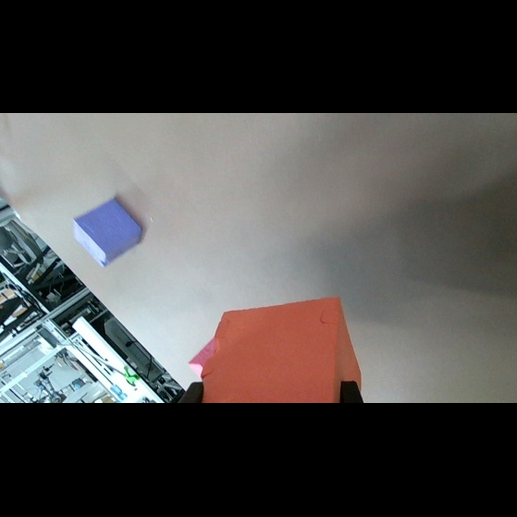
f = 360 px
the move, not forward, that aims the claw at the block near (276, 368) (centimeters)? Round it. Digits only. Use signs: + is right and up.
(+0, +2)
